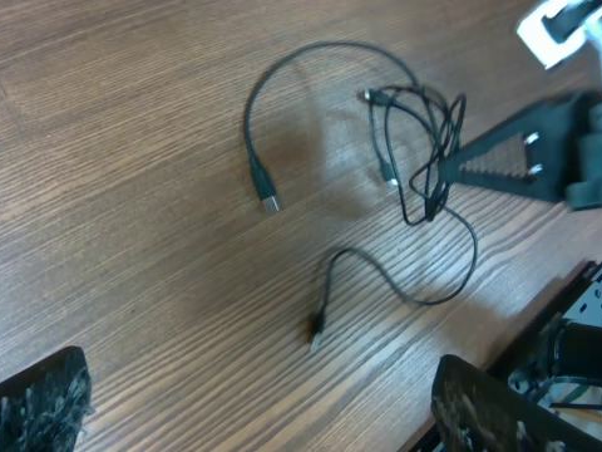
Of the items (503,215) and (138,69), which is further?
(503,215)

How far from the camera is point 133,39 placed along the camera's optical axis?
30.0cm

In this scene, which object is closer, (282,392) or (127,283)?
(127,283)

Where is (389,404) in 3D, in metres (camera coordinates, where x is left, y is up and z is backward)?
(-0.085, -0.173, -0.399)

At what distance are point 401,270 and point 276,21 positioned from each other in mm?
263

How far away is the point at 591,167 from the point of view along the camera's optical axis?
9.89 inches

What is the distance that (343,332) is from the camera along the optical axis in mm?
378

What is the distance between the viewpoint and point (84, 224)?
27.7cm

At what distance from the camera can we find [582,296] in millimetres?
512

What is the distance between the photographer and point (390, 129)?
1.372 ft

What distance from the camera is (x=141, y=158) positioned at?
29.8 centimetres

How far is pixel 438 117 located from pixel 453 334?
0.233 metres

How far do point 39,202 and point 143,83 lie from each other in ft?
0.383

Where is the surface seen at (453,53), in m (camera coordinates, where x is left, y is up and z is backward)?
(-0.169, 0.193, -0.469)

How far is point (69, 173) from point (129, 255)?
0.234ft

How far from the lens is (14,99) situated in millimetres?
259

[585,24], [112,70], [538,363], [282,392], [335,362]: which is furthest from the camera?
[538,363]
